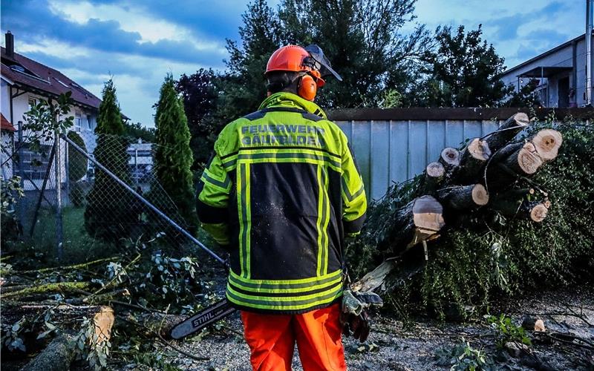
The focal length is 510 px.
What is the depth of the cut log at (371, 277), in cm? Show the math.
Edges: (353, 291), (396, 261)
Real size ≈ 45.0 cm
Size in the image = √((396 − 353)² + (291 − 261)²) = 52 px
Distance = focal length × real size ÷ size in the image = 510 × 45.0 ÷ 52 = 441.3 cm
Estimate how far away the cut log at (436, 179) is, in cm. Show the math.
Edges: (435, 161), (432, 193)
Real size ≈ 28.0 cm
Size in the image = √((435 − 432)² + (193 − 161)²) = 32 px
Distance = focal length × real size ÷ size in the image = 510 × 28.0 ÷ 32 = 446.2 cm
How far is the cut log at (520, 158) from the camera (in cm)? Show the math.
Edges: (504, 165), (532, 144)
Real size ≈ 26.3 cm
Size in the image = √((532 − 504)² + (165 − 144)²) = 35 px
Distance = focal length × real size ÷ size in the image = 510 × 26.3 ÷ 35 = 383.2 cm
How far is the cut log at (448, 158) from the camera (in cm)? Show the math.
Edges: (449, 147), (449, 169)
Real size ≈ 19.2 cm
Size in the image = 169 − 147 = 22 px
Distance = focal length × real size ÷ size in the image = 510 × 19.2 ÷ 22 = 445.1 cm
